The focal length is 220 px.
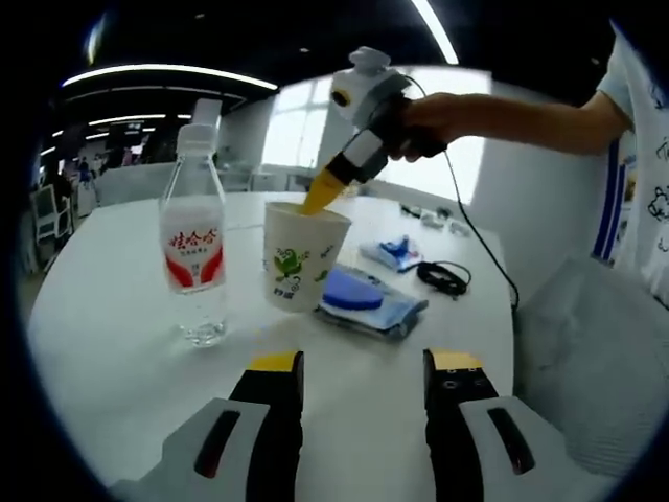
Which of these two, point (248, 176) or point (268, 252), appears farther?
point (248, 176)

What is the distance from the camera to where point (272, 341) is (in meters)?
0.182

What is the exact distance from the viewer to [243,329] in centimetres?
18.4

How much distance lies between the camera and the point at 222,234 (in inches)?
5.40

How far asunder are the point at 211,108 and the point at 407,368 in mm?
5910

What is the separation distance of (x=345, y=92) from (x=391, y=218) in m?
0.836

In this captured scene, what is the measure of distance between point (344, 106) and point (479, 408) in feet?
0.863

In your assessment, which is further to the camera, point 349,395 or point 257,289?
point 257,289

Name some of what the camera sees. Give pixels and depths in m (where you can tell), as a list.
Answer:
- white round table (124, 325)
- blue tissue pack (366, 297): 0.270 m
- white paper cup (302, 257): 0.165 m
- coiled black cable (445, 276)
- clear water bottle (193, 240)
- small blue packet (392, 251): 0.432 m

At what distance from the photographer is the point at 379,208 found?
48.61 inches

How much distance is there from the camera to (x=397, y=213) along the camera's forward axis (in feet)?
3.924

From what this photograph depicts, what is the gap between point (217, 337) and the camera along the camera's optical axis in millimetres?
156

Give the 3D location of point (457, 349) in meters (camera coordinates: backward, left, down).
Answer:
(-0.217, -0.114, 0.104)

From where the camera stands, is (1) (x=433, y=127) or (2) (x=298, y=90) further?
(2) (x=298, y=90)

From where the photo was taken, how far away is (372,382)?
0.163 metres

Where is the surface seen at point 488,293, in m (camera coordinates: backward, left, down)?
(-0.387, -0.267, 0.072)

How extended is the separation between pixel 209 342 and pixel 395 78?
0.988ft

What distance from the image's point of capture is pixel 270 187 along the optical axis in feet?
10.377
